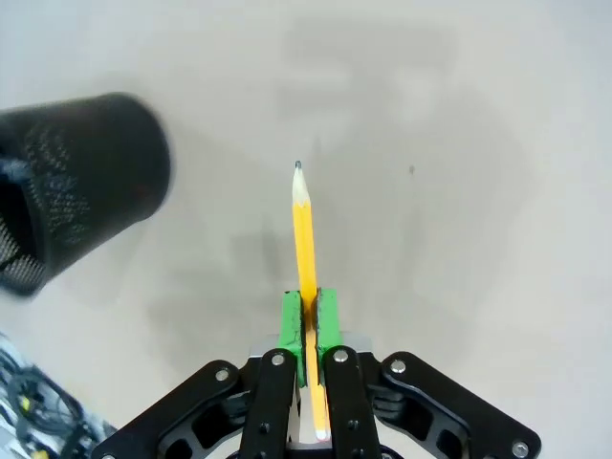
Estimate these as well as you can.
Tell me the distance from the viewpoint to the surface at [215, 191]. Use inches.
7.2 in
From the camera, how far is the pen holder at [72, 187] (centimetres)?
10.6 cm
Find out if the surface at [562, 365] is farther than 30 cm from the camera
no
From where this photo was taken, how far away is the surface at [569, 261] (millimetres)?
167 mm
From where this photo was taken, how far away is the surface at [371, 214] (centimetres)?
17.5 cm
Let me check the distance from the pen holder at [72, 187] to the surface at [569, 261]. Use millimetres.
254 mm
